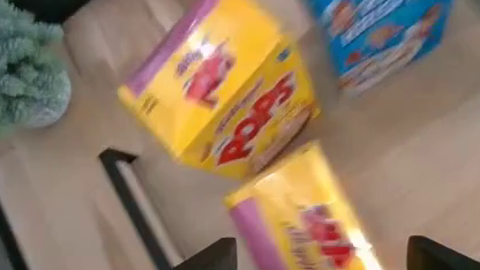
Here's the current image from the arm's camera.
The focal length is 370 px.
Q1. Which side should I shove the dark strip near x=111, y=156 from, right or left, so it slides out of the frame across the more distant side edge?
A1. Left.

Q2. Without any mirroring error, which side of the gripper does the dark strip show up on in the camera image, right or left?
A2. Left.

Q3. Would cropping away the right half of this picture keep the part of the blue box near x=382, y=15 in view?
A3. No.

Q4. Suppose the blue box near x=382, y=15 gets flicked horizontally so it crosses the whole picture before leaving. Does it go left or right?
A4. Left.

